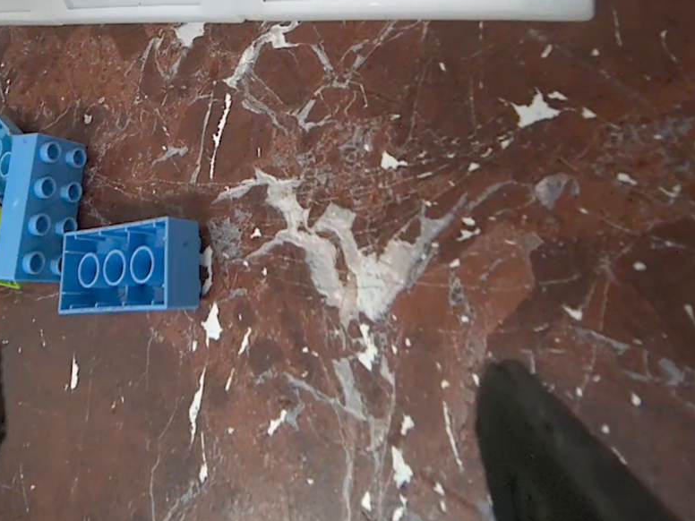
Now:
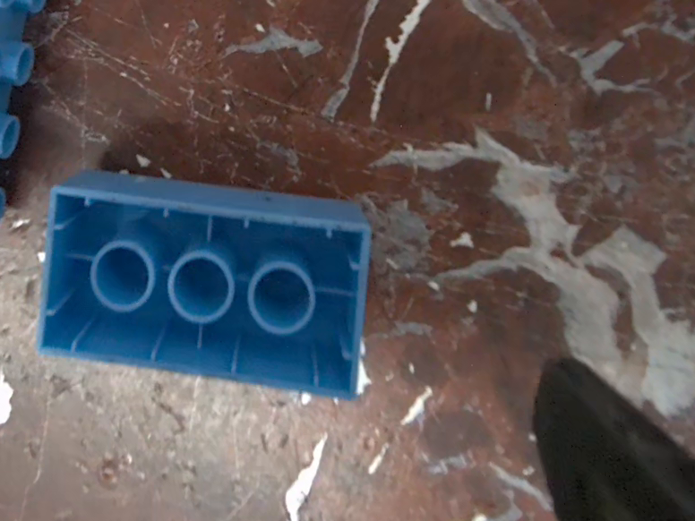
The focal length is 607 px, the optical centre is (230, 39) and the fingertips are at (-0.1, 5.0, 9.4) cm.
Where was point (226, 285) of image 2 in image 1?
[123, 264]
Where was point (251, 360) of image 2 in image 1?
[132, 300]
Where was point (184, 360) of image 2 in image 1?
[106, 304]
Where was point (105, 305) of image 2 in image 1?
[82, 286]
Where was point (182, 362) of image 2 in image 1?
[105, 305]
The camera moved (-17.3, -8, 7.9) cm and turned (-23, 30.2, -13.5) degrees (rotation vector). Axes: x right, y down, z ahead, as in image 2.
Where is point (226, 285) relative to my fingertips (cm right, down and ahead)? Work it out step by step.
Same point in image 1: (123, 264)
Lens distortion: small
Without the rotation = (123, 264) rotated by (23, -30.2, 13.5) degrees = (-298, -49)
Parallax in x = -298 - 226 = -524 px
Pixels from centre = -298 - 230 = -528 px
Depth = (focal length * move right - pixels from centre * move ahead) / parallax = (607 * (-17.3) - (-528) * 7.9) / (-524) = (-10501.1 - (-4171.2)) / (-524) = -6329.9 / (-524) = 12.1 cm
Right of the camera ≈ -0.1 cm
Down from the camera ≈ 4.6 cm
From the fingertips = (right, down, depth) - fingertips = (-0.1, 4.6, 12.1) - (-0.1, 5.0, 9.4) = (0.0, -0.4, 2.7) cm
Between the fingers? no
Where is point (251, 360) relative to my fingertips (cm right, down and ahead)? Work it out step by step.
Same point in image 1: (132, 300)
Lens distortion: small
Without the rotation = (132, 300) rotated by (23, -30.2, 13.5) degrees = (-286, -6)
Parallax in x = -286 - 251 = -537 px
Pixels from centre = -286 - 230 = -516 px
Depth = (focal length * move right - pixels from centre * move ahead) / parallax = (607 * (-17.3) - (-516) * 7.9) / (-537) = (-10501.1 - (-4076.4)) / (-537) = -6424.7 / (-537) = 12.0 cm
Right of the camera ≈ 0.4 cm
Down from the camera ≈ 5.9 cm
From the fingertips = (right, down, depth) - fingertips = (0.4, 5.9, 12.0) - (-0.1, 5.0, 9.4) = (0.5, 0.9, 2.6) cm
Between the fingers? no
